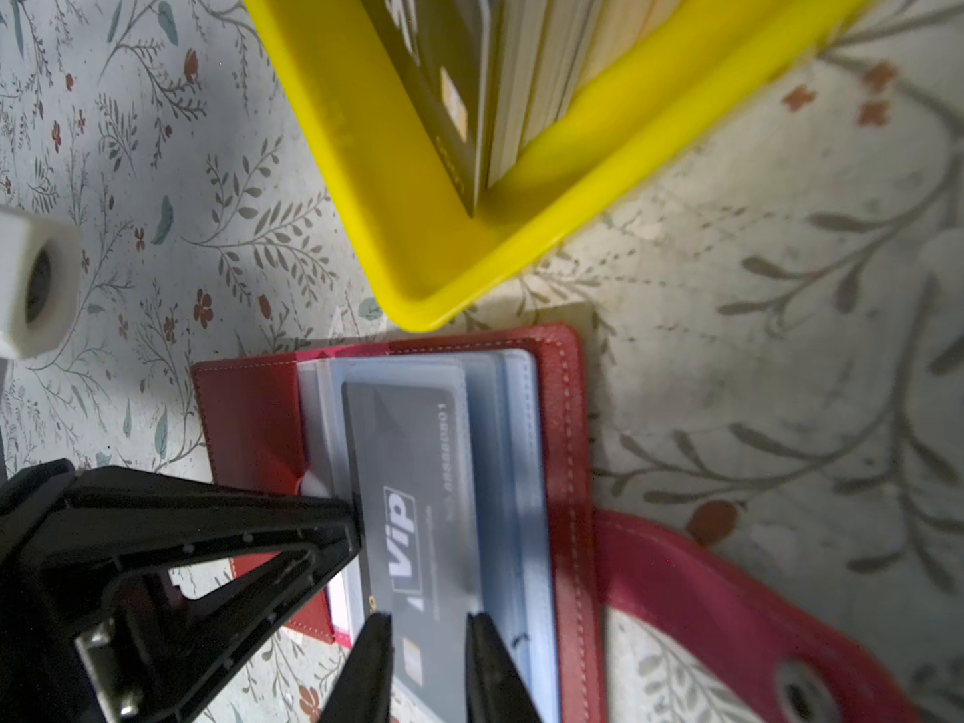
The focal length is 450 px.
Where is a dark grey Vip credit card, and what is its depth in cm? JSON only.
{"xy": [405, 423], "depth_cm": 11.7}
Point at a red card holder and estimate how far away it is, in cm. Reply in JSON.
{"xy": [249, 401], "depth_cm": 17.4}
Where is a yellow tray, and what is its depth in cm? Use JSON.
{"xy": [436, 254], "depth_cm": 9.3}
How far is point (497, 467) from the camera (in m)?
0.107
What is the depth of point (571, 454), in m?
0.103
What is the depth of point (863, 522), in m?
0.078
